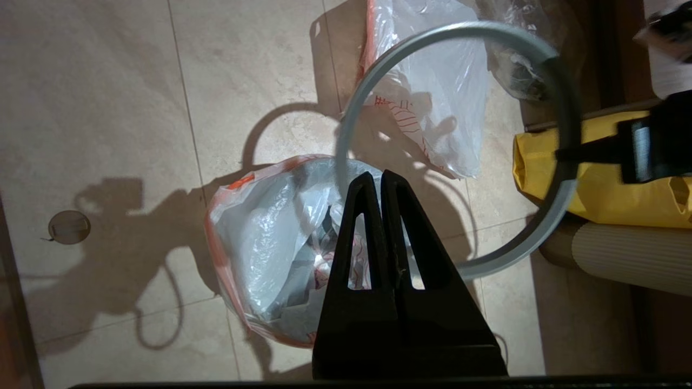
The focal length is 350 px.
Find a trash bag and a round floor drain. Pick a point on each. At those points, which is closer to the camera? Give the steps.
Trash bag: pixel (272, 222), depth ≈ 46.2 cm
Round floor drain: pixel (68, 226), depth ≈ 61.4 cm
Depths: 46.2 < 61.4
Closer to the camera: trash bag
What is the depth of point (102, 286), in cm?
62.8
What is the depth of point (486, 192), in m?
0.913
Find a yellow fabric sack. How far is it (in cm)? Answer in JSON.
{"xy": [652, 204], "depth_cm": 69.3}
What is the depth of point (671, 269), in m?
0.682
